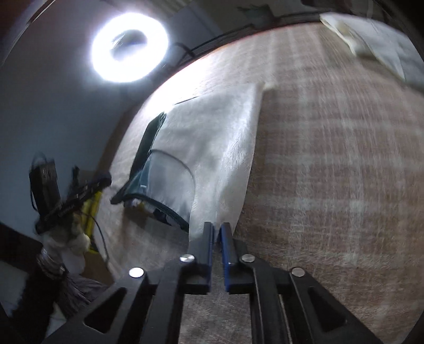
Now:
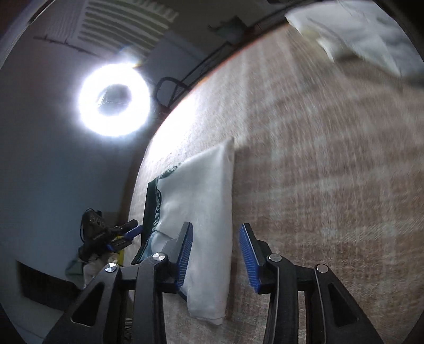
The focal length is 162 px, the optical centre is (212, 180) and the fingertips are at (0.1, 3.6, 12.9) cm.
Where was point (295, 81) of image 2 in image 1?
[322, 58]
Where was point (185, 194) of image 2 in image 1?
[200, 118]
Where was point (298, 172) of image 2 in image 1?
[323, 112]
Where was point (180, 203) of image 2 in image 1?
[191, 125]
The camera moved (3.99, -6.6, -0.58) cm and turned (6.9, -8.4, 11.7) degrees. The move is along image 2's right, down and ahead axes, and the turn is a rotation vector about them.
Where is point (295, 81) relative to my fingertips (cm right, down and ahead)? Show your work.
In image 1: (322, 58)
Lens distortion: too large to triangulate
Estimated depth ~ 13.5 cm
Right of the camera ~ 9.2 cm
Down from the camera ~ -10.9 cm
Offset = (right, down, depth) - fingertips = (9.2, -10.9, 13.5) - (0.1, 3.6, 12.9) = (9.1, -14.5, 0.6) cm
Is that point where the fingertips would close? no
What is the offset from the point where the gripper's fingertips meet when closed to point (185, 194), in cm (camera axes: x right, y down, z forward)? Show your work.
In image 1: (200, 118)
Lens distortion: small
Without the rotation = (200, 118) rotated by (-6.9, 8.4, -11.7) degrees = (214, 141)
Parallax in y = 141 - 194 = -53 px
Pixels from centre = 141 - 180 = -39 px
Depth = (focal length * move down - pixels from centre * move ahead) / parallax = (162 * (-6.6) - (-39) * (-0.58)) / (-53) = (-1069.2 - 22.62) / (-53) = -1091.82 / (-53) = 20.6 cm
Right of the camera = (x - centre x) * depth / focal length = (185 - 212) * 20.6 / 162 = -3.4 cm
Down from the camera = (y - centre y) * depth / focal length = (194 - 180) * 20.6 / 162 = 1.8 cm
Offset = (right, down, depth) - fingertips = (-3.4, 1.8, 20.6) - (0.1, 3.6, 12.9) = (-3.5, -1.8, 7.7) cm
Is that point where the fingertips would close? no
